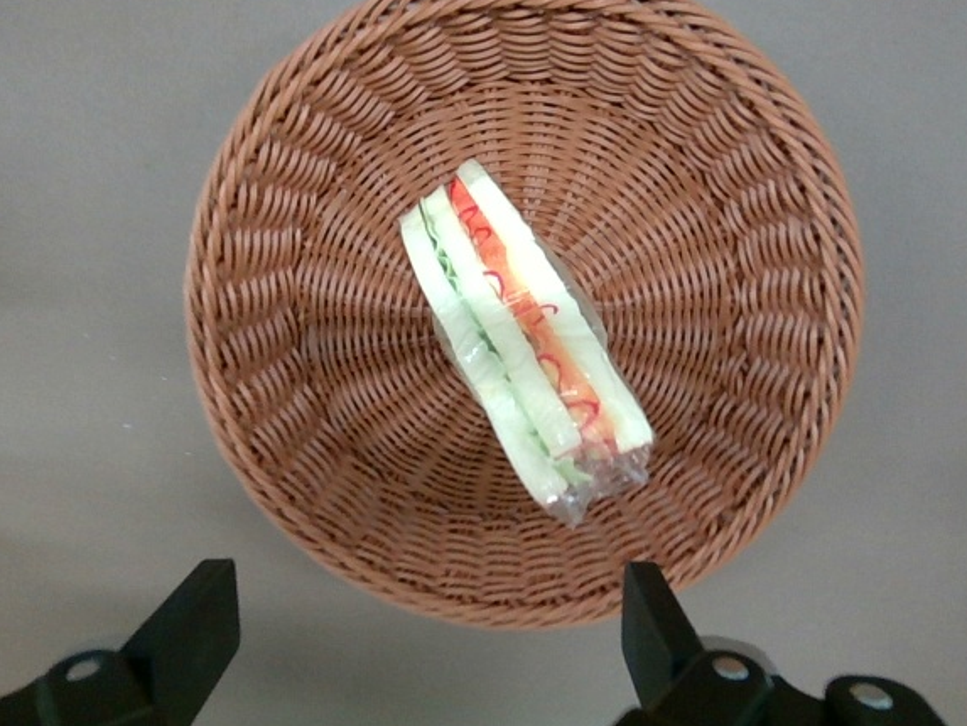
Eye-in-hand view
Going by the picture, should the basket @ (313, 287) be shifted right or left to make it less off-centre?
[1] right
[2] left
Answer: [1]
Of two statements, 'the basket @ (313, 287) is left of the centre' and 'the basket @ (313, 287) is right of the centre', which is false, the second or the first?
[1] the first
[2] the second
Answer: [2]
